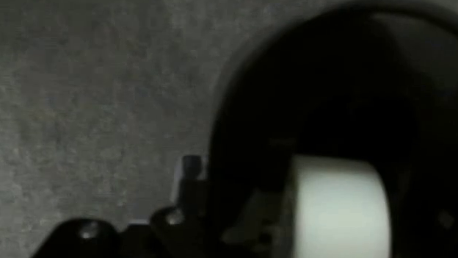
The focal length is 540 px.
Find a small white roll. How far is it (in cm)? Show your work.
Location: (331, 256)
Edge pixels: (280, 227), (391, 239)
Size in the image = √((391 − 280)² + (239 − 227)²) = 112 px
Real size ≈ 2.4 cm
Depth = focal length × real size / size in the image = 540 × 2.4 / 112 = 11.6 cm
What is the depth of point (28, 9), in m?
0.237
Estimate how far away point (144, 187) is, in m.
0.250
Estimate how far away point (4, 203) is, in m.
0.253
